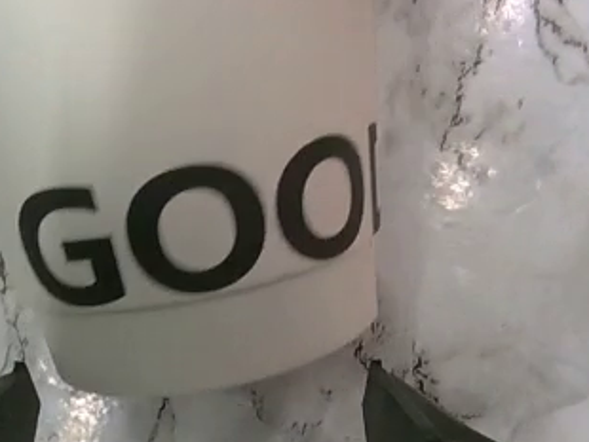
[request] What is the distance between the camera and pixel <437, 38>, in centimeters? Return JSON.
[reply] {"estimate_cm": 16.7}
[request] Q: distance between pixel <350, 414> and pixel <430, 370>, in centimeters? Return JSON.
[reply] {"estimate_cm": 2.0}
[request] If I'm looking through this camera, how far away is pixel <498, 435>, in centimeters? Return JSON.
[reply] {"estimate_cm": 16.6}
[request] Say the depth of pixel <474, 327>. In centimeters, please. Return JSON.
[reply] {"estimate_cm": 16.6}
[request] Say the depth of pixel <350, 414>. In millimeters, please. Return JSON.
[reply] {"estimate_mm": 168}
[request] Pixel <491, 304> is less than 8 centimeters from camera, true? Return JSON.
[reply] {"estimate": false}
